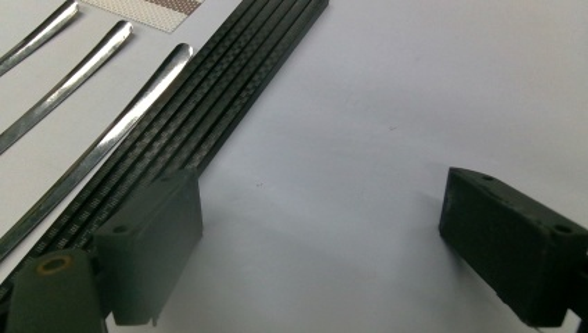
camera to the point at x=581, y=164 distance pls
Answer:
11.0 cm.
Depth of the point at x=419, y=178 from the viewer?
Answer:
10.9 cm.
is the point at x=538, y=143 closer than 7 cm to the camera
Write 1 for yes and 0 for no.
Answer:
0
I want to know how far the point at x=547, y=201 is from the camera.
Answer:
10.4 cm.
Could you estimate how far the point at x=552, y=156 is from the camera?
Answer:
11.2 cm.
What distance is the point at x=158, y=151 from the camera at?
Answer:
11.1 cm.
